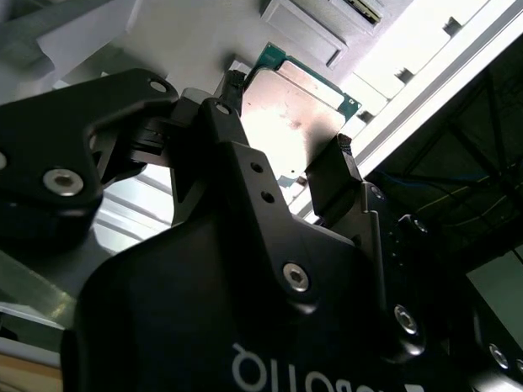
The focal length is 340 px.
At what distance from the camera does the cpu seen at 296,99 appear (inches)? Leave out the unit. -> 5.5
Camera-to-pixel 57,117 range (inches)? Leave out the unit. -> 2.9
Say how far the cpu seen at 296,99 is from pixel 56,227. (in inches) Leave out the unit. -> 4.1
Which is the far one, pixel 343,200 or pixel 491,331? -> pixel 343,200
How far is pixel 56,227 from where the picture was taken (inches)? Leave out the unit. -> 2.4
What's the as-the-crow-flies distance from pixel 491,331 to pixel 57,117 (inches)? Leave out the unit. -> 5.0
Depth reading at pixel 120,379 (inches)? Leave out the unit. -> 1.9
